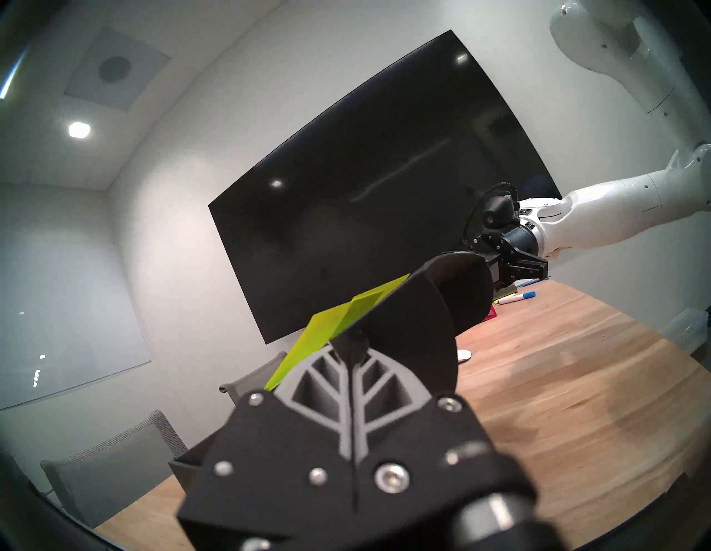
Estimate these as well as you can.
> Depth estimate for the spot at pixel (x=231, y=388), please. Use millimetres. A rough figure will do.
1056 mm.
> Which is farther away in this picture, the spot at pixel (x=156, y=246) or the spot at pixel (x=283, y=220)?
That would be the spot at pixel (x=156, y=246).
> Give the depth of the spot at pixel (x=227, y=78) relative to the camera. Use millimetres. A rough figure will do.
Roughly 1681 mm.
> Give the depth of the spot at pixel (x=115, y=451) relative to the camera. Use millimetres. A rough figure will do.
583 mm from the camera.
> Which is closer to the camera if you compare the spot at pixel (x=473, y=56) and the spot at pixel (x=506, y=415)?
That's the spot at pixel (x=506, y=415).
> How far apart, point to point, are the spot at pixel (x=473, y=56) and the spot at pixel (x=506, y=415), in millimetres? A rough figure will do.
Roughly 1510 mm.
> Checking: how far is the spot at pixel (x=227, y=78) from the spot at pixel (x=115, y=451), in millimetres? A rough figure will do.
Approximately 2171 mm.
